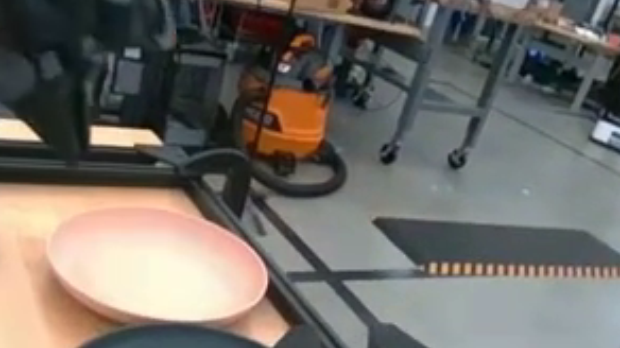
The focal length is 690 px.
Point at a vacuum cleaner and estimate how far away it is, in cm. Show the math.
Pixel: (281, 105)
Edge pixels: (276, 56), (294, 195)
Size in the image = √((294 − 276)² + (195 − 56)²) = 140 px
Actual size ≈ 64.7 cm
Distance = focal length × actual size / size in the image = 690 × 64.7 / 140 = 318.9 cm
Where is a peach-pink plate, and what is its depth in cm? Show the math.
Pixel: (153, 264)
Edge pixels: (49, 261), (263, 268)
Size in the image = √((263 − 49)² + (268 − 261)²) = 214 px
Actual size ≈ 18.8 cm
Distance = focal length × actual size / size in the image = 690 × 18.8 / 214 = 60.6 cm
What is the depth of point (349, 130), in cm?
414.8
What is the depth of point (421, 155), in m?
4.104
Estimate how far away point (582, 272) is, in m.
3.136
